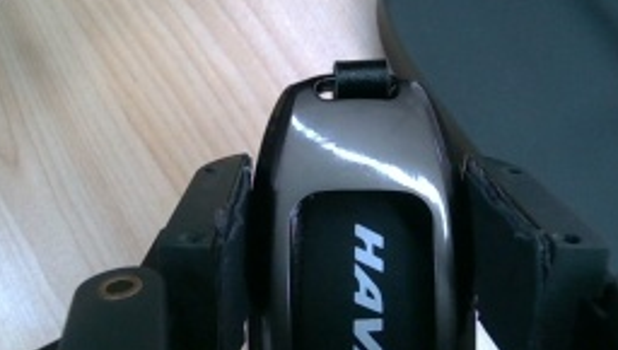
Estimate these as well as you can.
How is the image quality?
Low resolution and slightly blurry.
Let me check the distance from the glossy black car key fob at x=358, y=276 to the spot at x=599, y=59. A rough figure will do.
20 cm.
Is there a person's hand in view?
No, none is visible.
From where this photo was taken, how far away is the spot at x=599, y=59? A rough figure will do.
23 cm.
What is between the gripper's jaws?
A glossy dark key fob with a metallic-looking frame is between the jaws.
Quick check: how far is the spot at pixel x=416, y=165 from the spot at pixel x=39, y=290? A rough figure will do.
20 cm.
